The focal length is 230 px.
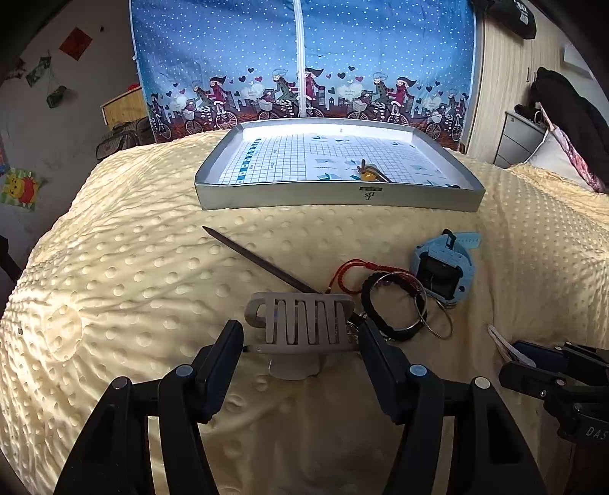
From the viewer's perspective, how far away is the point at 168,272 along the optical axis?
0.541 ft

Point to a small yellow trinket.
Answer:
(367, 176)

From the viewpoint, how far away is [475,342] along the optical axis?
131mm

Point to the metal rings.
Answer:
[437, 323]

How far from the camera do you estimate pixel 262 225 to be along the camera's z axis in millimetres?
214

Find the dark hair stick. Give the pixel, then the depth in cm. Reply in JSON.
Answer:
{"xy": [259, 262], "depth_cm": 18.0}

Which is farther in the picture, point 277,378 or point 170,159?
point 170,159

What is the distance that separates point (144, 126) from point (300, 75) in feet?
2.811

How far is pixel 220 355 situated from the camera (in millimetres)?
87

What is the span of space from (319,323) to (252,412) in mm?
65

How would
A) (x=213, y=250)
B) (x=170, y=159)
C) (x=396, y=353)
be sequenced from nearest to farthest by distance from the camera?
(x=396, y=353) → (x=213, y=250) → (x=170, y=159)

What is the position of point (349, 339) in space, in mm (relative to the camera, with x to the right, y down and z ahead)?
(24, 37, 111)

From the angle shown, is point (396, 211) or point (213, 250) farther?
point (396, 211)

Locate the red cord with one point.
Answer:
(351, 272)

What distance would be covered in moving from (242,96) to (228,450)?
3.431 feet

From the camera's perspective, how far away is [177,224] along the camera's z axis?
20.6cm

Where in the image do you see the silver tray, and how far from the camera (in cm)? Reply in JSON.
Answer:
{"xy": [338, 196], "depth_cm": 22.7}

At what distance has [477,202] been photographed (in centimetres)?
22.7

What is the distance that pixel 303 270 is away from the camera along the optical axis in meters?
0.179

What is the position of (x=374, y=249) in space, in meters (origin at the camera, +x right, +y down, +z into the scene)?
(0.064, -0.014, 0.198)

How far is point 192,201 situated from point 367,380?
243 mm

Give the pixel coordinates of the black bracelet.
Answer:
[380, 312]

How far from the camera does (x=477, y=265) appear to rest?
186 millimetres
